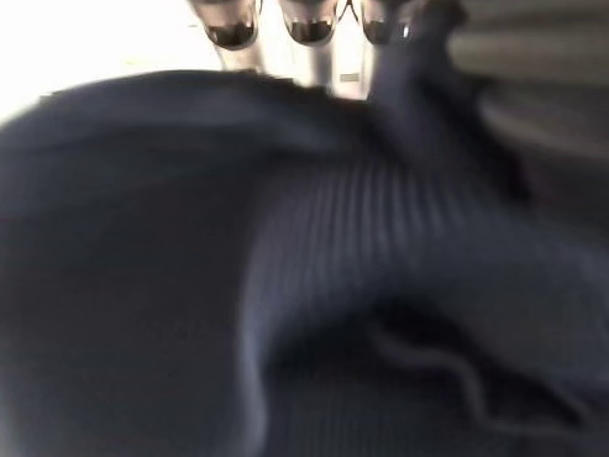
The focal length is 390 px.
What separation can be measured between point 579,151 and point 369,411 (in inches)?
2.36

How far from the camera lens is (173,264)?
72mm

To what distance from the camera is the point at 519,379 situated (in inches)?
2.84

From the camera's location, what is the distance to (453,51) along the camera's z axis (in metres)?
0.068

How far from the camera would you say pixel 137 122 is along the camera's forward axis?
0.297 feet

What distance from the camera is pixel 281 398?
0.069m

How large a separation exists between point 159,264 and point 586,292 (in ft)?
0.273

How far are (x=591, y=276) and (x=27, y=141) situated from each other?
4.46 inches

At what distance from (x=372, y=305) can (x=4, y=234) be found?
0.070 meters

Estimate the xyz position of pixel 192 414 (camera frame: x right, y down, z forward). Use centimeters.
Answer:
(-2.0, 3.3, 6.9)

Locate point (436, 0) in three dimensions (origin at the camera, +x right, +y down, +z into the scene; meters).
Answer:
(0.021, -0.037, 0.061)

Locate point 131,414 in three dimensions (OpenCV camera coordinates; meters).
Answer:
(-0.030, 0.032, 0.070)

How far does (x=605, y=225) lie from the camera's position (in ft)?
0.234

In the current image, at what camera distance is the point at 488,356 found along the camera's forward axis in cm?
7.8

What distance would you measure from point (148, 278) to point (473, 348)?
2.56 inches

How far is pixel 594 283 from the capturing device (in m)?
0.074

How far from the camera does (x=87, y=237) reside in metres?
0.073

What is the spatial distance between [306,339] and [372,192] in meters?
0.031
